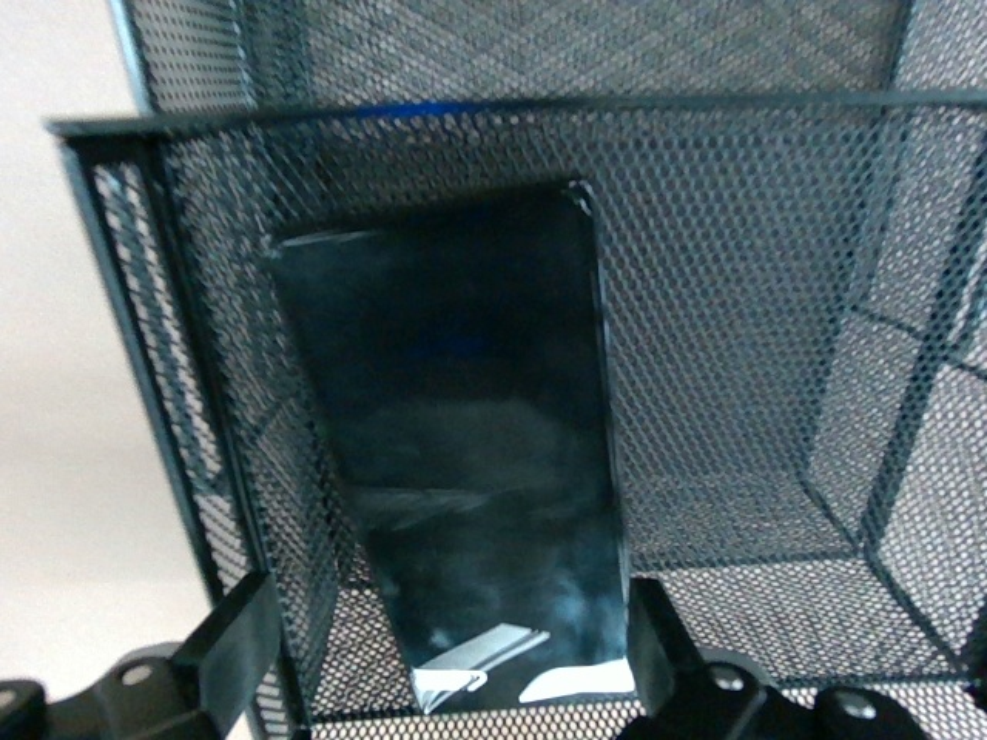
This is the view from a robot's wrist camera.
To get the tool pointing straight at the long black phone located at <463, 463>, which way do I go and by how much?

right by 0.1 in and up by 1.5 in

